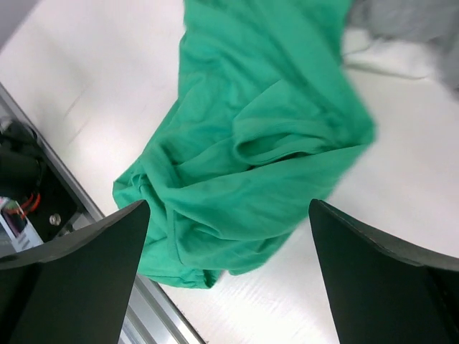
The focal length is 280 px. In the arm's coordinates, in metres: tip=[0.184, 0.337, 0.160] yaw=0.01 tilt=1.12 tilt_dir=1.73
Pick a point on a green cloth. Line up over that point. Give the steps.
Green cloth: at (263, 129)
Going straight down, the gripper lands at: (262, 219)
Gap right in the image ~ 0.004 m
Gap up in the image ~ 0.082 m
Image right, in the arm's axes = (cos(yaw), sin(yaw)) = (cos(0.01), sin(0.01)) = (1.000, 0.010)
Image up, in the arm's axes = (-sin(yaw), cos(yaw)) = (-0.010, 1.000)
Move = gap right * image right + gap up * image up = 0.004 * (1.000, 0.010) + 0.082 * (-0.010, 1.000) = (0.003, 0.082) m
New position = tip + move = (0.184, 0.337) + (0.003, 0.082) = (0.187, 0.419) m
Distance to move = sqrt(0.003**2 + 0.082**2) = 0.082 m
Lined up to begin with (within 0.02 m)? 0.082 >= 0.02, so no
